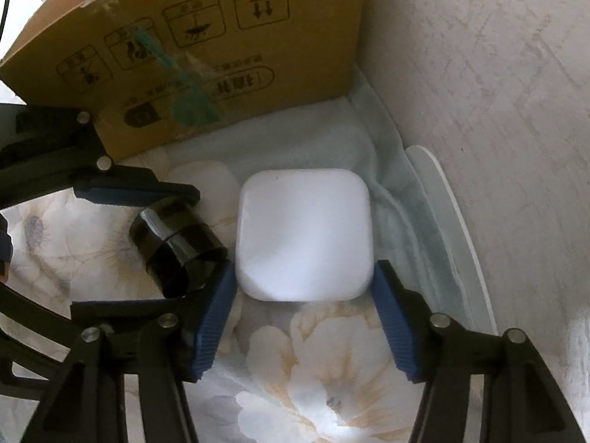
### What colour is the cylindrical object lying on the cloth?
The cylindrical object is black.

### How far does the object at pixel (443, 205) lie from the point of view of this shot, in inches?
Approx. 4.4 inches

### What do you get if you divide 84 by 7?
Dividing 84 by 7 gives 12.

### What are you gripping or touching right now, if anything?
A white rounded square object

### What's the distance from my viewpoint to the flowered cloth at pixel (324, 375), in inches?
Approx. 4.1 inches

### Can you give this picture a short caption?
A robot gripper works above a floral cloth beside a cardboard box.

